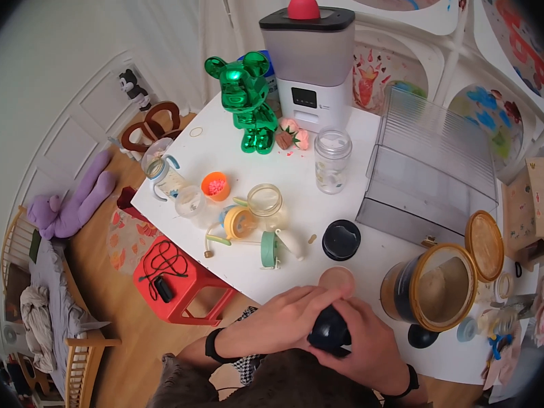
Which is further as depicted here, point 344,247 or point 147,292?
point 147,292

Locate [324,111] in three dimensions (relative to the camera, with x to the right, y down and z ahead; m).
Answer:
(0.124, -0.214, 0.440)

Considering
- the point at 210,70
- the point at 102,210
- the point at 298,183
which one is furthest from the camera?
the point at 102,210

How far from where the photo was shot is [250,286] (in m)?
0.406

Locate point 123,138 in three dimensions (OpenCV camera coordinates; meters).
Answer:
(-0.892, -0.395, 0.974)

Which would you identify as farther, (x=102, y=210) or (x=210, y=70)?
(x=102, y=210)

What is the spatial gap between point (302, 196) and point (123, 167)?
2081 millimetres

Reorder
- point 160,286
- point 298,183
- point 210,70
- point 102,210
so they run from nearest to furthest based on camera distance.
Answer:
point 210,70
point 298,183
point 160,286
point 102,210

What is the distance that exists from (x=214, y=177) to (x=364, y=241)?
37.8 centimetres

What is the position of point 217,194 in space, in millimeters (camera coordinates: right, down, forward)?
(-129, -23, 484)

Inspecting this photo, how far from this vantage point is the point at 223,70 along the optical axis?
1.173ft

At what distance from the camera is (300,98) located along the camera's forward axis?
0.435 meters

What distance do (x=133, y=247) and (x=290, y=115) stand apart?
1.515 m

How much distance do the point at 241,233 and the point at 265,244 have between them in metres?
0.075

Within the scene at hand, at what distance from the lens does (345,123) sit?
526mm

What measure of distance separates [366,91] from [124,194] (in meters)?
1.564

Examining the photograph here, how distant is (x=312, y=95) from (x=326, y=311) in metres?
0.420

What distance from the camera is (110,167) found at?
182.6 centimetres

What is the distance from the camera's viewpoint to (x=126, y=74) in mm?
1604

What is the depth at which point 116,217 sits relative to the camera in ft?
4.917

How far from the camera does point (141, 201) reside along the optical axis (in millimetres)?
556

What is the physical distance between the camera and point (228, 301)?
3.113ft

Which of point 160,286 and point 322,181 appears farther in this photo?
point 160,286
